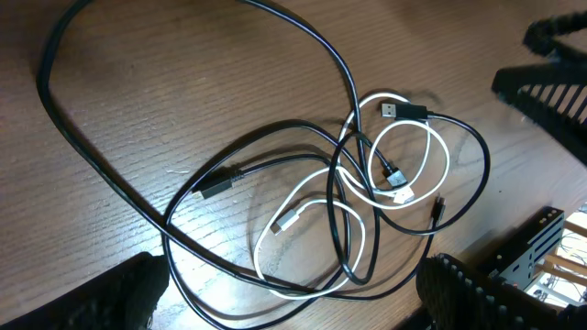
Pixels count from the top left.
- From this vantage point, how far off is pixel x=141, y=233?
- Approx. 19.3 centimetres.
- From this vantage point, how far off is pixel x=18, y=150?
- Approx. 15.4 centimetres.
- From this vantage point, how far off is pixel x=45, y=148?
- Approx. 15.9 centimetres.
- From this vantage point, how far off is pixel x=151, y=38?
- Approx. 17.0 centimetres.
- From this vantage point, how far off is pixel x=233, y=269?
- Approx. 23.1 centimetres.
